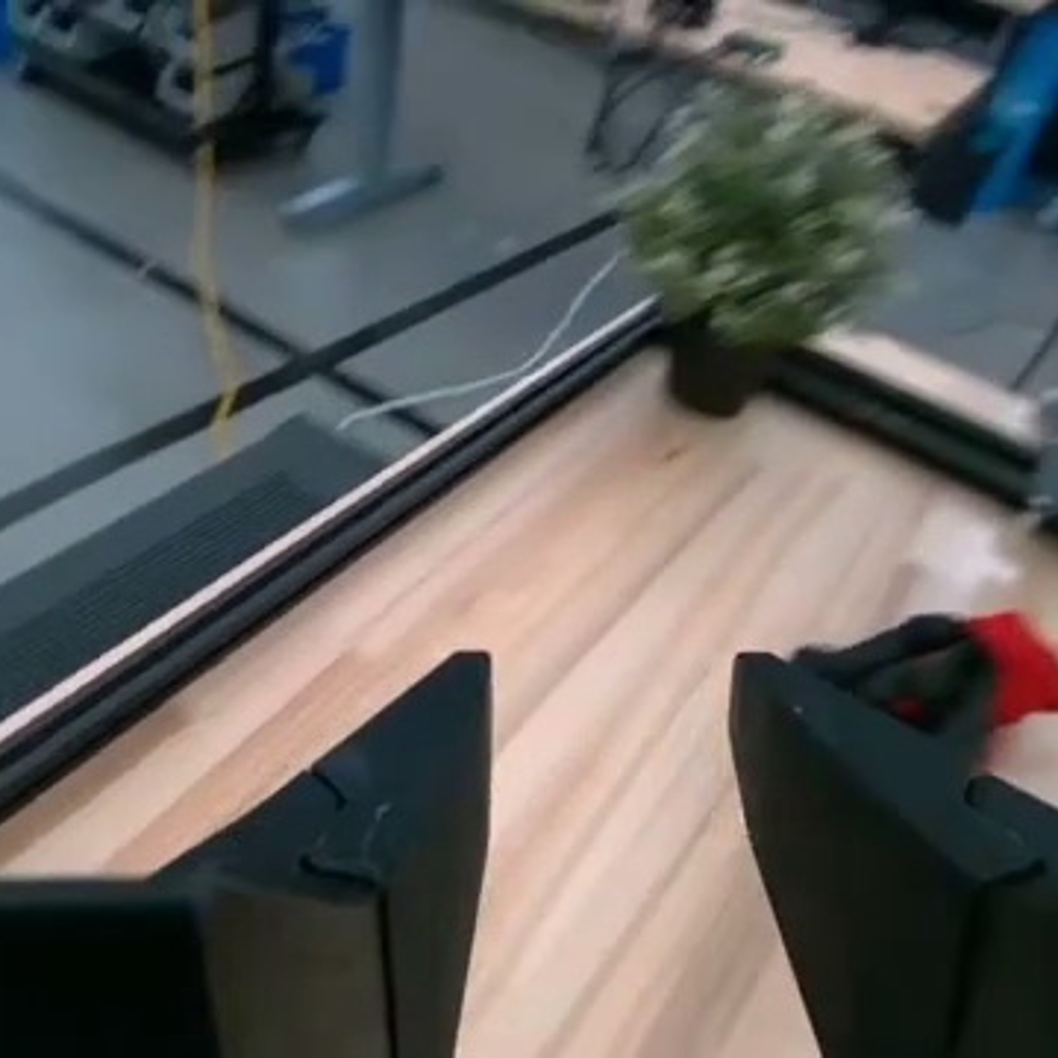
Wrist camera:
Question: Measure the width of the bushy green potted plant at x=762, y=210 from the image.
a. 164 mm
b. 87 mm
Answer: a.

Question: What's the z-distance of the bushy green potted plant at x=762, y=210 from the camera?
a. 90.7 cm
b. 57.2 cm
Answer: b.

